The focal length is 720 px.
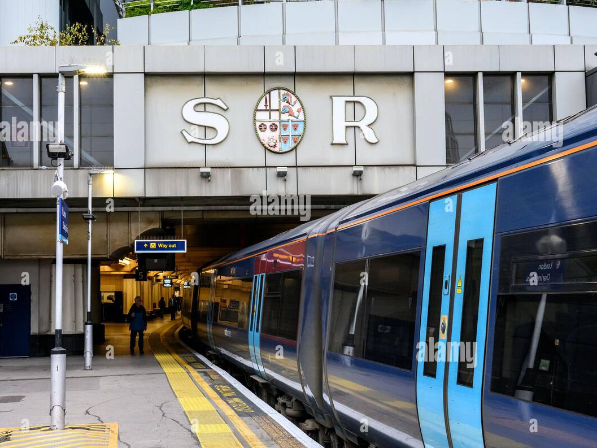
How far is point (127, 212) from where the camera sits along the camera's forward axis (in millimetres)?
22346

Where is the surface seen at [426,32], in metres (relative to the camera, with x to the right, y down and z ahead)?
(4.10, -6.13, 23.31)

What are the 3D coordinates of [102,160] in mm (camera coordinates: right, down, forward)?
(-5416, -1748, 19828)

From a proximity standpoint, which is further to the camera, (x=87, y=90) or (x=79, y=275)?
(x=79, y=275)

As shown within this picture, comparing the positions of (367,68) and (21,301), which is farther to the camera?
(21,301)

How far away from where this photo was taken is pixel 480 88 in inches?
772

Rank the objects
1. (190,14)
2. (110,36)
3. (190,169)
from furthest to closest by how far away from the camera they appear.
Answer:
(110,36), (190,14), (190,169)

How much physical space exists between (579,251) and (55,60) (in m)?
18.2

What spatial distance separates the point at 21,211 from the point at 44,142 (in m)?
3.13

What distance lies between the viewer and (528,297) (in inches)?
182

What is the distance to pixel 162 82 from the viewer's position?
19.6 metres

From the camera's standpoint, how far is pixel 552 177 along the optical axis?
452 cm

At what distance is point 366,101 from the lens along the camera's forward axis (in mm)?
19657

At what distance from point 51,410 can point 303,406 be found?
407cm

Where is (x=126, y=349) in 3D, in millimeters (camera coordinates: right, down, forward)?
(-6256, 4574, 26000)

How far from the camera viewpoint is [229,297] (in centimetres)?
1846

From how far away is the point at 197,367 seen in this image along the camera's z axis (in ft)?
61.6

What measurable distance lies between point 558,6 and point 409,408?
21.3 m

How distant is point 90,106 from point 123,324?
29866mm

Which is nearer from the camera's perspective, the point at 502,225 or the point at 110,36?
the point at 502,225

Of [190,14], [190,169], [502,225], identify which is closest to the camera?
[502,225]

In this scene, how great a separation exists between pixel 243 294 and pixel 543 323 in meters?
12.2

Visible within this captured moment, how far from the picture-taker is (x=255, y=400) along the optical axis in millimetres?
12217
